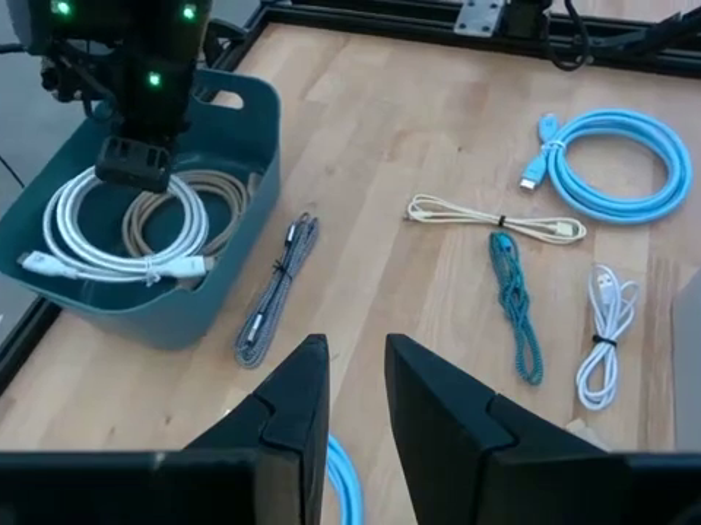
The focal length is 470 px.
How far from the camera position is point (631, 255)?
476 millimetres

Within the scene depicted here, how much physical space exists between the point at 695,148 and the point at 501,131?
0.663 feet

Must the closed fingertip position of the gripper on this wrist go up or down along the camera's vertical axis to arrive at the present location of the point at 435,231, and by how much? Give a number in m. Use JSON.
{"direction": "up", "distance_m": 0.053}

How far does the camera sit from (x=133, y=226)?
19.31 inches

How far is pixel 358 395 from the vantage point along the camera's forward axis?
41.0 cm

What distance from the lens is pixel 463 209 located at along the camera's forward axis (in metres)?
0.508

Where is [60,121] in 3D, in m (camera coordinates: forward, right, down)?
(1.920, -1.245, -0.606)

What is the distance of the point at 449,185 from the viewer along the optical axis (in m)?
0.532

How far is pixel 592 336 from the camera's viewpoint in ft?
1.416

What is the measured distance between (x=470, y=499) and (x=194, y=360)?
0.406 m

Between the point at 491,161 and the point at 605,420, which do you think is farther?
the point at 491,161

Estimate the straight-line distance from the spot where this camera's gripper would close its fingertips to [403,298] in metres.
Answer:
0.354

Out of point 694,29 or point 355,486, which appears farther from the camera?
point 694,29

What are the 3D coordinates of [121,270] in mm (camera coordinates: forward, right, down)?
(380, -192, 7)

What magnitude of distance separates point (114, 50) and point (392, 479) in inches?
15.29

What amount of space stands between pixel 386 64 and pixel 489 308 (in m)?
0.378

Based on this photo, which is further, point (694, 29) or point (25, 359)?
point (694, 29)

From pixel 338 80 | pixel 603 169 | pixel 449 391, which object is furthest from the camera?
pixel 338 80

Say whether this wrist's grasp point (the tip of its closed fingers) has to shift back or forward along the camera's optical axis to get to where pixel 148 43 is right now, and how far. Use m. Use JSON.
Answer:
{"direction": "forward", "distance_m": 0.220}

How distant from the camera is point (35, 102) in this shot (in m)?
1.998

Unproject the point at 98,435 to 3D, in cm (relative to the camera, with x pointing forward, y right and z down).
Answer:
(39.6, -22.3, 15.3)

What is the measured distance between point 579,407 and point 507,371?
6.0 cm

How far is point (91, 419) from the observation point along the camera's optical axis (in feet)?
1.323

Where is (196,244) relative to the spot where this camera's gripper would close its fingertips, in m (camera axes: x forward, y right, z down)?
(0.310, -0.141, -0.037)

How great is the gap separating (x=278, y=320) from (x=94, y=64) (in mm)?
262

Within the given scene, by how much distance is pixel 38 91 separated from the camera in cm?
203.2

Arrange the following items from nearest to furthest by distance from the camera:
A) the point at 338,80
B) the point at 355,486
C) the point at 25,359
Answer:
the point at 355,486 → the point at 25,359 → the point at 338,80
